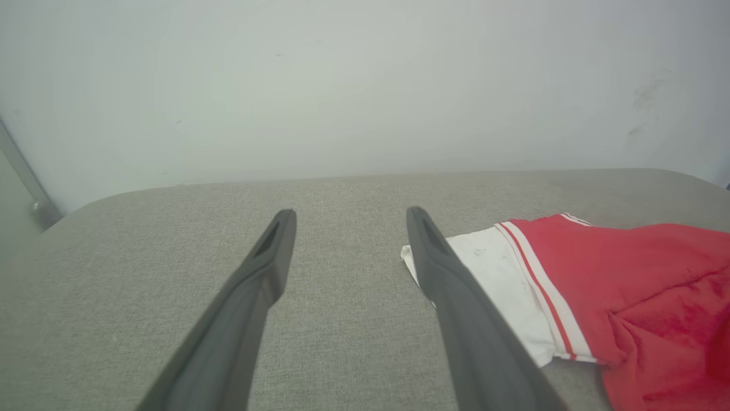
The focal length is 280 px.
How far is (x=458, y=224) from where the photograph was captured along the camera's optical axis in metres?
0.323

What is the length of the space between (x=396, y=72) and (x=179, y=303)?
498mm

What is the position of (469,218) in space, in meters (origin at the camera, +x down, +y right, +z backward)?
(0.027, 0.126, -0.334)

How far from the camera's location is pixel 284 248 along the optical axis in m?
0.089

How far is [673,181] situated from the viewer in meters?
0.471

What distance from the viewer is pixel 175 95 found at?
0.506 m

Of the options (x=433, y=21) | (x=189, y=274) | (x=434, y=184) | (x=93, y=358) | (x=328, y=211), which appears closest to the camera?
(x=93, y=358)

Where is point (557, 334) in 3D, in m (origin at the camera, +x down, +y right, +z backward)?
(0.098, 0.138, -0.194)

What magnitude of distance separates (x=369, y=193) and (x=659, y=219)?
1.254 feet

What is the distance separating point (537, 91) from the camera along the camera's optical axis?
0.589 m

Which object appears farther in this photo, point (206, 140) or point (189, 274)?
point (206, 140)

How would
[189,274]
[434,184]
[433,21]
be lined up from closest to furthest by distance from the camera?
[189,274]
[434,184]
[433,21]

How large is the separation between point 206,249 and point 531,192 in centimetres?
42.3

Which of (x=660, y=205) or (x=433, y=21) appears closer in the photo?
(x=660, y=205)

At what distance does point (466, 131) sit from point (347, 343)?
0.538m

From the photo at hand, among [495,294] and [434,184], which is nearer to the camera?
[495,294]

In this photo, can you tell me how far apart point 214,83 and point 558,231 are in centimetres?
57.7

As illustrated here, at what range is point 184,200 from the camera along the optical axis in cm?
37.5

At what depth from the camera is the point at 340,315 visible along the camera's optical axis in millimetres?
221

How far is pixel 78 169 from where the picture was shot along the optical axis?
55.2 centimetres

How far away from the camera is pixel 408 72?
53.8 centimetres

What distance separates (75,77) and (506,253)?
0.730 meters

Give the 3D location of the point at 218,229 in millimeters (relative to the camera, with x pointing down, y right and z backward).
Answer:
(37, -163, -314)
